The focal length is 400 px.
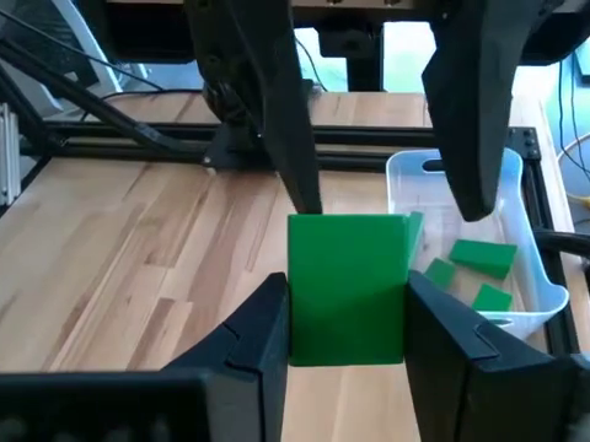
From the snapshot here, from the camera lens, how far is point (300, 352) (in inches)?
3.84

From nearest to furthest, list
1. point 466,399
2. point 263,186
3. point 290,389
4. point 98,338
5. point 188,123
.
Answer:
1. point 466,399
2. point 290,389
3. point 98,338
4. point 263,186
5. point 188,123

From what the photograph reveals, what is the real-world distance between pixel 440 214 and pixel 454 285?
98mm

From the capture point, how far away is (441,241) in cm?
45.4

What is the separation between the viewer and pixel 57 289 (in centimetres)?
49.8

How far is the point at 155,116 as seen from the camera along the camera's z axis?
0.705m

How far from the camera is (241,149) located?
57.5 cm

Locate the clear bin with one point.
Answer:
(492, 265)

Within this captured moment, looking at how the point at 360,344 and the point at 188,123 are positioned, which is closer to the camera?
the point at 360,344

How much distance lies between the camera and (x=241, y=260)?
18.96 inches

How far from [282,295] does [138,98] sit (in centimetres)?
76.2

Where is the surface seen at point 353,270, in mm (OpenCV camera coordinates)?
(14, 12, 96)

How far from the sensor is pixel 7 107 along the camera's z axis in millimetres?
598

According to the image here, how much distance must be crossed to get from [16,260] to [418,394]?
0.607 metres

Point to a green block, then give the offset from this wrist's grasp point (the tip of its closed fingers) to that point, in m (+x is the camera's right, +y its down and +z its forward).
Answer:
(347, 289), offset (0.000, -0.002, -0.012)

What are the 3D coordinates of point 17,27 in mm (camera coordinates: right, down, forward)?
(-385, -269, 554)

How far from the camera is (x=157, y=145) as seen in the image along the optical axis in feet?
1.960

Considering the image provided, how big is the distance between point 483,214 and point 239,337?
0.253 feet

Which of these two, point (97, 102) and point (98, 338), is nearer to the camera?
point (98, 338)
